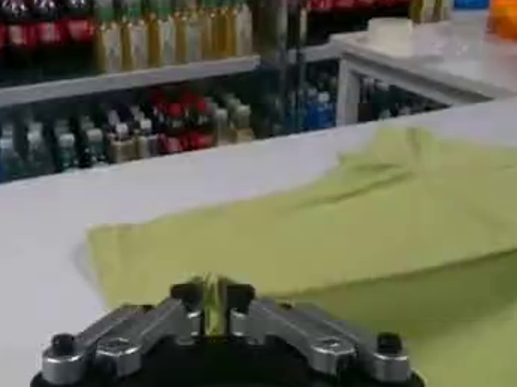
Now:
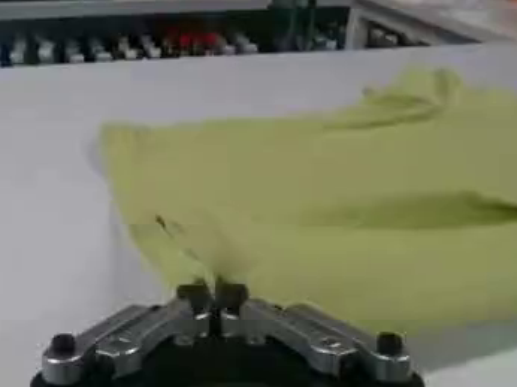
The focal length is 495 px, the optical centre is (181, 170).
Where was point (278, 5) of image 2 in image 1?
[266, 64]
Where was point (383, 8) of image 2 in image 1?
[373, 62]
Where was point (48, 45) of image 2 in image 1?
[37, 127]
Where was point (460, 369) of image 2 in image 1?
out of view
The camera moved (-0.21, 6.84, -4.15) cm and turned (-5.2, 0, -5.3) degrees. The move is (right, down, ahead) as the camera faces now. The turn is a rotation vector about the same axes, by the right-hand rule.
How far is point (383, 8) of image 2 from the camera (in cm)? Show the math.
Match in image 1: (373, 62)
Lens distortion: small
Corrected for the turn = (373, 62) rotated by (5.2, 0, 5.3) degrees = (389, 33)
Disparity in y = 33 - 8 = 25 px
Pixels from centre = 33 - 170 = -137 px
Depth = (focal length * move down - pixels from centre * move ahead) / disparity = (495 * 6.84 - (-137) * (-4.15)) / 25 = (3385.8 - 568.55) / 25 = 2817.25 / 25 = 112.7 cm
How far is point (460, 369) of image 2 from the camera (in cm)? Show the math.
Match in image 1: out of view, so can't triangulate
Estimated depth ≈ 23.7 cm
